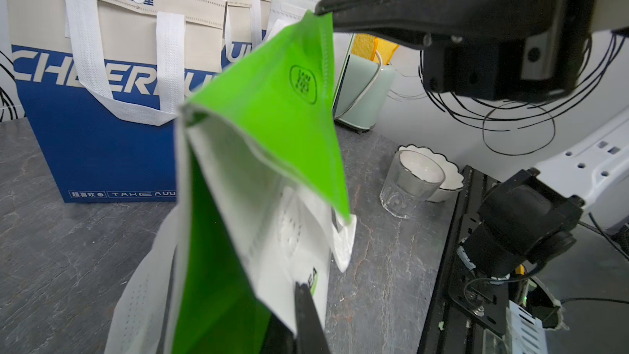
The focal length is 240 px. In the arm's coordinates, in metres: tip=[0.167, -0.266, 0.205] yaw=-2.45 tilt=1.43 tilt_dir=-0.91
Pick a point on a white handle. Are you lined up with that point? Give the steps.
White handle: at (81, 6)
Spot straight below the gripper: below the picture
Error right in the picture ≈ -0.216 m
Error up in the picture ≈ 0.224 m
Picture right, in the arm's axes = (cos(yaw), sin(yaw)) = (cos(-2.45), sin(-2.45)) = (-0.770, -0.638)
Picture up, in the arm's axes = (-sin(yaw), cos(yaw)) = (0.638, -0.770)
Move = error right * picture right + error up * picture up = -0.216 * (-0.770, -0.638) + 0.224 * (0.638, -0.770) = (0.309, -0.035) m
Goal = tip + move = (0.167, -0.266) + (0.309, -0.035) = (0.476, -0.301) m
Length of the move = sqrt(0.309^2 + (-0.035)^2) = 0.311 m
Lined up (within 0.02 m)? 0.311 >= 0.02, so no
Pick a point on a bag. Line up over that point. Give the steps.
Bag: at (103, 130)
Spot straight below the gripper: below the picture
Error right in the picture ≈ -0.201 m
Error up in the picture ≈ 0.193 m
Picture right, in the arm's axes = (cos(yaw), sin(yaw)) = (cos(-2.45), sin(-2.45)) = (-0.770, -0.638)
Picture up, in the arm's axes = (-sin(yaw), cos(yaw)) = (0.638, -0.770)
Move = error right * picture right + error up * picture up = -0.201 * (-0.770, -0.638) + 0.193 * (0.638, -0.770) = (0.278, -0.020) m
Goal = tip + move = (0.167, -0.266) + (0.278, -0.020) = (0.445, -0.286) m
Length of the move = sqrt(0.278^2 + (-0.020)^2) = 0.279 m
Lined up to begin with (within 0.02 m)? 0.279 >= 0.02, so no
